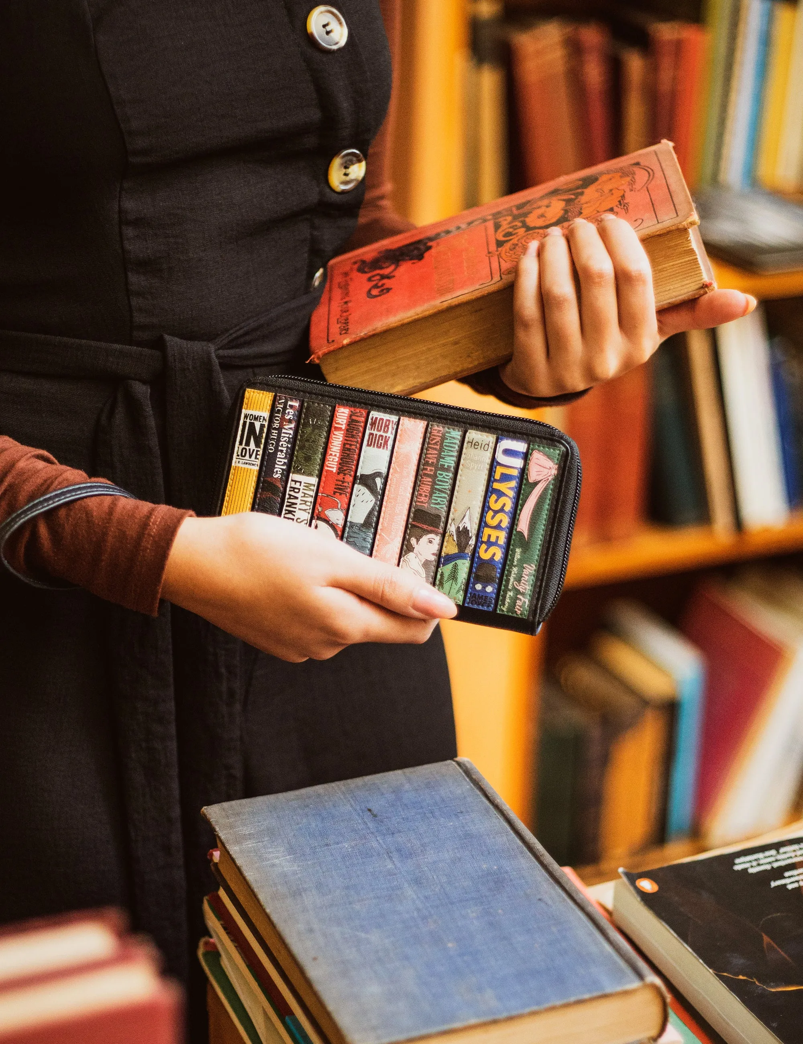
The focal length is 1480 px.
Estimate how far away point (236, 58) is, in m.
0.623
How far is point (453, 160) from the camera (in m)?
1.058
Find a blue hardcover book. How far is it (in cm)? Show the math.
Location: (688, 700)
Opposite edges: (644, 606), (690, 832)
Size in the image = √((690 − 644)² + (832 − 606)²) = 231 px
Actual size ≈ 20.3 cm
Depth = focal length × actual size ÷ size in the image = 1480 × 20.3 ÷ 231 = 130.1 cm
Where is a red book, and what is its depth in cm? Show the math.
Location: (473, 274)
Opposite edges: (310, 345), (689, 195)
Size in the image = √((689 − 310)² + (345 − 195)²) = 408 px
Actual size ≈ 18.4 cm
Depth = focal length × actual size ÷ size in the image = 1480 × 18.4 ÷ 408 = 66.7 cm
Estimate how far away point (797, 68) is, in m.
1.163
